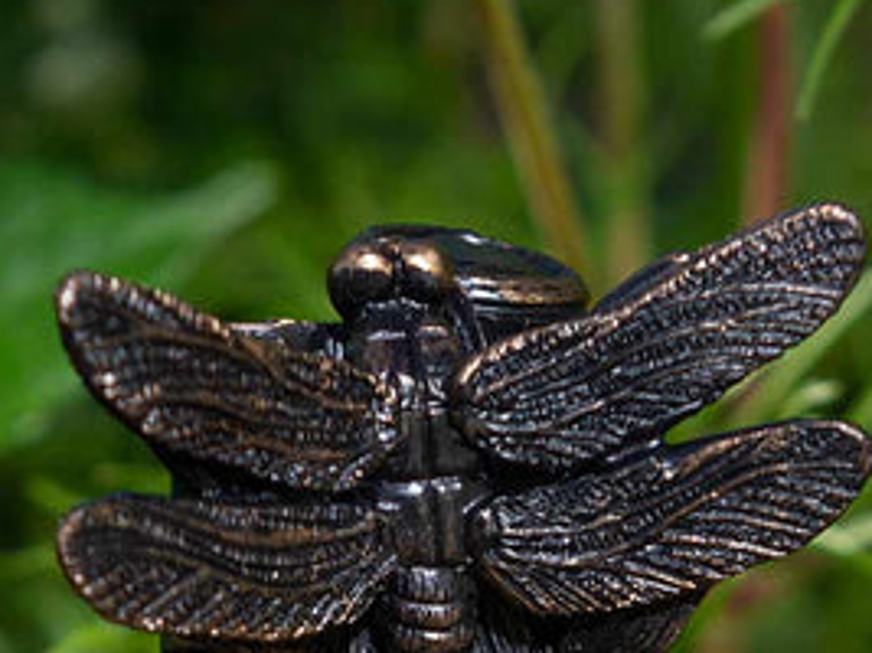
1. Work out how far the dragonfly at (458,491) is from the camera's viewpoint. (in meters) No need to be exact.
Its depth is about 0.25 meters.
